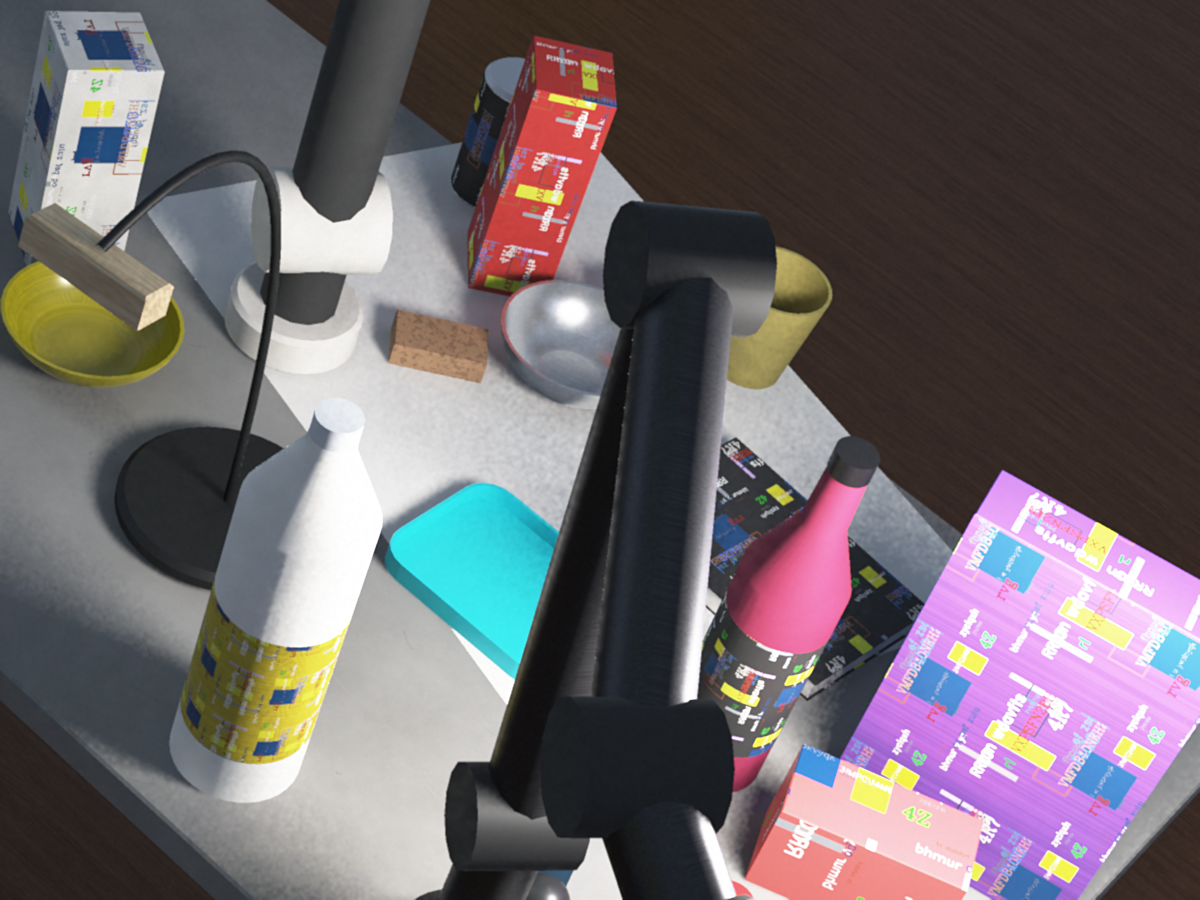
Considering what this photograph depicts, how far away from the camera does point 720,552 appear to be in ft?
6.539

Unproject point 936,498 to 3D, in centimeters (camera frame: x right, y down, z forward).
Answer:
(43.5, 6.3, 340.9)

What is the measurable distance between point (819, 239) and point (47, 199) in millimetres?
1918

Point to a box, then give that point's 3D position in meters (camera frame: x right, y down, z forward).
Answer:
(540, 166), at (-0.047, -0.223, 2.076)

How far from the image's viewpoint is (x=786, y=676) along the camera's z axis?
5.781 feet

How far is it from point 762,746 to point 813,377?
1732 millimetres

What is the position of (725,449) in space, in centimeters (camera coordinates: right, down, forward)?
(9.9, 0.0, 208.1)

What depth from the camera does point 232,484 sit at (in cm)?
186.7

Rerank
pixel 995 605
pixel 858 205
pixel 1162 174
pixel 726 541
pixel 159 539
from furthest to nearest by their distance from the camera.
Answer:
1. pixel 1162 174
2. pixel 858 205
3. pixel 726 541
4. pixel 159 539
5. pixel 995 605

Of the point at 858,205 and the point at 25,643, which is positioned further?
the point at 858,205

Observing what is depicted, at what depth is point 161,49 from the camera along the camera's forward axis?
7.452 ft

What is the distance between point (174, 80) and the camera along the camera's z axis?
224.5 cm

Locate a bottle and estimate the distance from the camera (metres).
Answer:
(278, 612), 1.593 metres

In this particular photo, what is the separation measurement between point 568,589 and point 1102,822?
0.507 m

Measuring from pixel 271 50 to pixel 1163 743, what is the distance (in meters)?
1.045

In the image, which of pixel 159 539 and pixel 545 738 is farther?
pixel 159 539

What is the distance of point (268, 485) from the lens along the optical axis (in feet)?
5.133

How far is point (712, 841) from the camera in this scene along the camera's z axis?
118.7 centimetres

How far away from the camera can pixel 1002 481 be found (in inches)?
67.20
